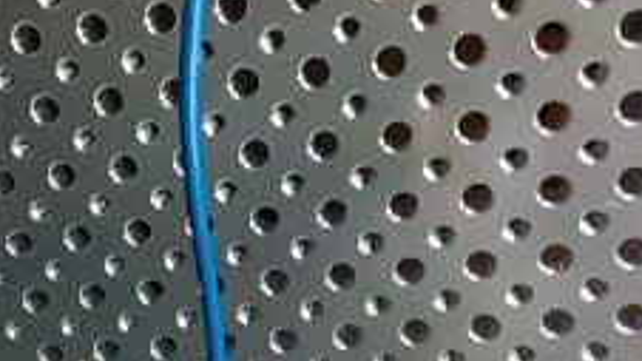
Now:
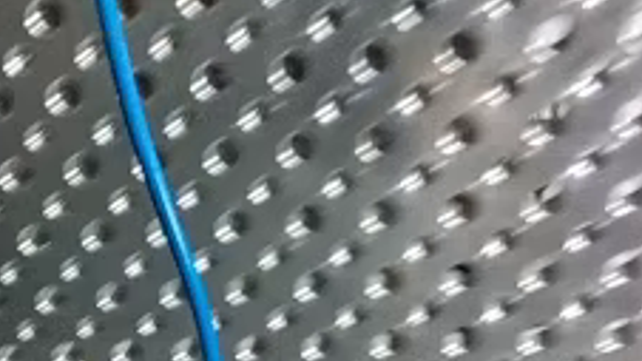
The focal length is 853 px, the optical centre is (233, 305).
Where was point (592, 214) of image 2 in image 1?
out of view
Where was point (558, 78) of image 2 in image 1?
out of view
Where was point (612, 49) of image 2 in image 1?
out of view
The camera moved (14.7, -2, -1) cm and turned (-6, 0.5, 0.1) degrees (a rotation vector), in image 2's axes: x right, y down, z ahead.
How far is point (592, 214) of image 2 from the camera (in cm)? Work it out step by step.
Same point in image 1: out of view, so can't triangulate
Estimated depth ≈ 21.6 cm
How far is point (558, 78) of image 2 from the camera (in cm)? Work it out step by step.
Same point in image 1: out of view, so can't triangulate
Estimated depth ≈ 20.1 cm
